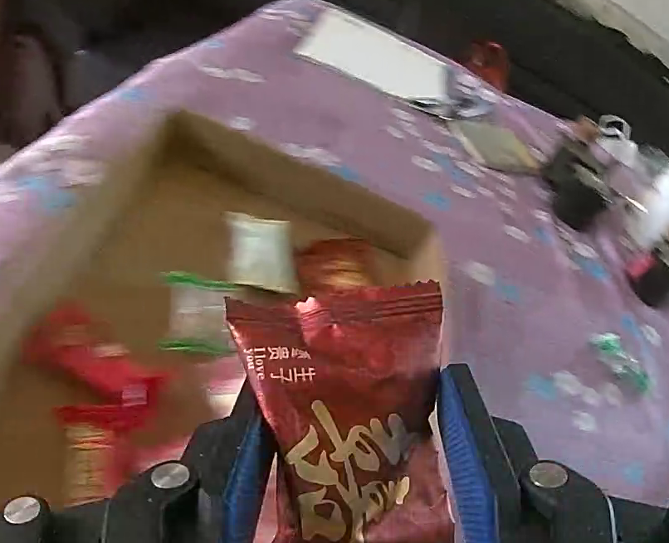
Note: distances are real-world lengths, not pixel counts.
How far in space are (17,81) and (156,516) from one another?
1.498m

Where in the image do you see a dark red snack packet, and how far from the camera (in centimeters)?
[354,441], 10.2 centimeters

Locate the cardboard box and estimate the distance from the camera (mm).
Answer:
(300, 201), 355 mm

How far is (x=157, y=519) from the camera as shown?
0.067m

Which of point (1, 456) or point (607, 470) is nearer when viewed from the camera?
point (1, 456)

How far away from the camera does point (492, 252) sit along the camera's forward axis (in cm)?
43.2

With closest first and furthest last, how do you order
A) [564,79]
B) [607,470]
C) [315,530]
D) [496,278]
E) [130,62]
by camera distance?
[315,530] < [607,470] < [496,278] < [130,62] < [564,79]

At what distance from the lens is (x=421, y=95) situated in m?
0.596

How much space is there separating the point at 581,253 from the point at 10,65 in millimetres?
1432

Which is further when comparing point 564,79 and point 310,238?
point 564,79

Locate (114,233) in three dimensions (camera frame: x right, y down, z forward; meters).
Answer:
(-0.129, -0.021, 0.281)

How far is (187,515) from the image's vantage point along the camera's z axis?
7.3 centimetres

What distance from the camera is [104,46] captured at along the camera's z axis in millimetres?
1099

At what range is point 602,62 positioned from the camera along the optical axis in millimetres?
1414

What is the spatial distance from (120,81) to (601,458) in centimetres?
119.9

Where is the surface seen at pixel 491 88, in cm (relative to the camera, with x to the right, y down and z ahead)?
(23.4, -27.3, 70.5)

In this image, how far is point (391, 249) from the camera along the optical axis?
36.8cm

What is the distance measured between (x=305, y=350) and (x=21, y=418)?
16.5 centimetres

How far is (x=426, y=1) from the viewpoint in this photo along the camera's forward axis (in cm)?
137.7
